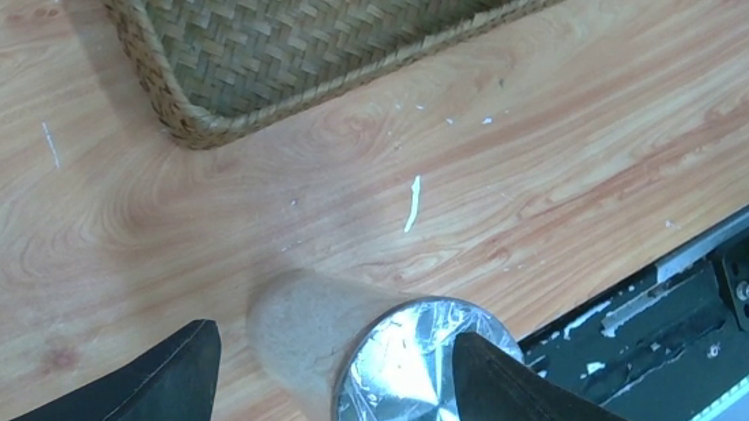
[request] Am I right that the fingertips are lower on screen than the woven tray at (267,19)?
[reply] Yes.
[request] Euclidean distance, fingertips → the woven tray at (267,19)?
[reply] 22.1 cm.
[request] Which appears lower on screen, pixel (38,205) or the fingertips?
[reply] The fingertips.
